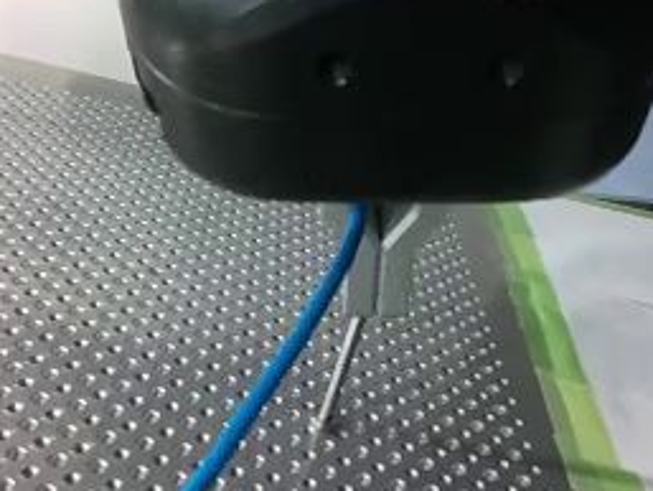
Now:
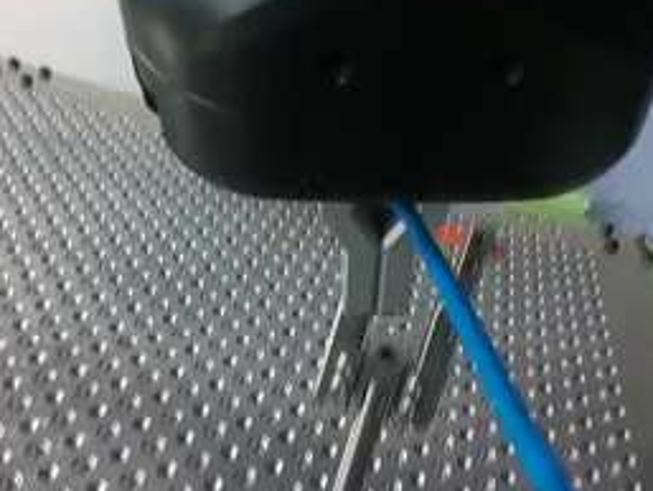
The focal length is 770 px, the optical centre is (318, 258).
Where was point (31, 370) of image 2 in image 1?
[102, 292]
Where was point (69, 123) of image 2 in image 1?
[24, 100]
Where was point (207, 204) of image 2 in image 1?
[161, 163]
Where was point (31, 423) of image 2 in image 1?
[120, 325]
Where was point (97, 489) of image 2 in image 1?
[180, 358]
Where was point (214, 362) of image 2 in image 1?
[215, 277]
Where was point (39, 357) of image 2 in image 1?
[101, 284]
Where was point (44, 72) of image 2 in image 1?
out of view
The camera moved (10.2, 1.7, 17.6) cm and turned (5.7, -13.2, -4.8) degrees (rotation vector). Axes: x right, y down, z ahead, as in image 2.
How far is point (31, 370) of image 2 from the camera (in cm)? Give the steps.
Match in image 1: (102, 292)
Lens distortion: small
Without the rotation = (102, 292) rotated by (-5.7, 13.2, 4.8) degrees = (279, 356)
Parallax in x = 279 - 31 = 248 px
Pixels from centre = 279 - 318 = -39 px
Depth = (focal length * move right - pixels from centre * move ahead) / parallax = (770 * 10.2 - (-39) * 17.6) / 248 = (7854 - (-686.4)) / 248 = 8540.4 / 248 = 34.4 cm
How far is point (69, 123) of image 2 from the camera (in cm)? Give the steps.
Match in image 1: (24, 100)
Lens distortion: small
Without the rotation = (24, 100) rotated by (-5.7, 13.2, 4.8) degrees = (227, 170)
Parallax in x = 227 - 69 = 158 px
Pixels from centre = 227 - 318 = -91 px
Depth = (focal length * move right - pixels from centre * move ahead) / parallax = (770 * 10.2 - (-91) * 17.6) / 158 = (7854 - (-1601.6)) / 158 = 9455.6 / 158 = 59.8 cm
